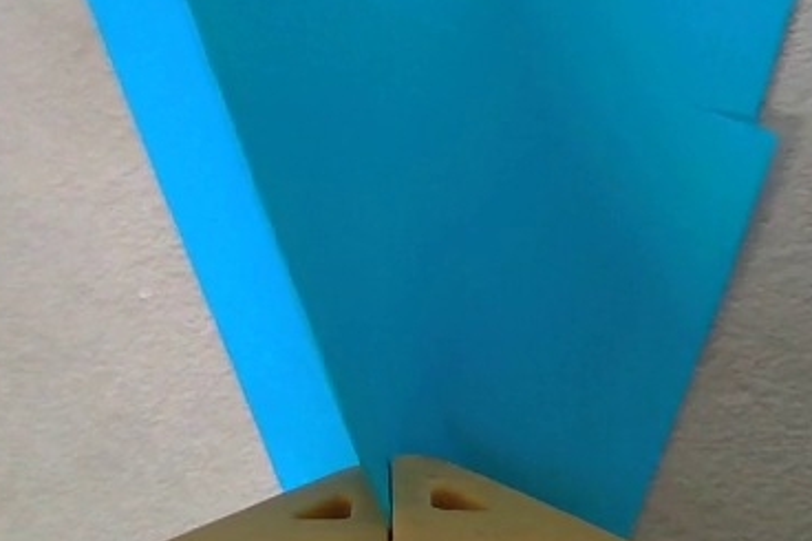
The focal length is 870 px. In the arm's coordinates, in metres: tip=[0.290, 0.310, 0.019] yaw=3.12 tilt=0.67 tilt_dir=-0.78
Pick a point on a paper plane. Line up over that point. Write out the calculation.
Paper plane: at (506, 60)
Going straight down, the gripper lands at: (431, 476)
Gap right in the image: about 0.011 m
Gap up in the image: about 0.046 m
Image right, in the arm's axes = (cos(yaw), sin(yaw)) = (cos(3.12), sin(3.12)) = (-1.000, 0.022)
Image up, in the arm's axes = (-sin(yaw), cos(yaw)) = (-0.022, -1.000)
Move = gap right * image right + gap up * image up = 0.011 * (-1.000, 0.022) + 0.046 * (-0.022, -1.000) = (-0.012, -0.046) m
New position = tip + move = (0.290, 0.310) + (-0.012, -0.046) = (0.278, 0.264) m
Length of the move = sqrt((-0.012)^2 + (-0.046)^2) = 0.048 m
Lined up already (within 0.02 m)? 0.048 >= 0.02, so no
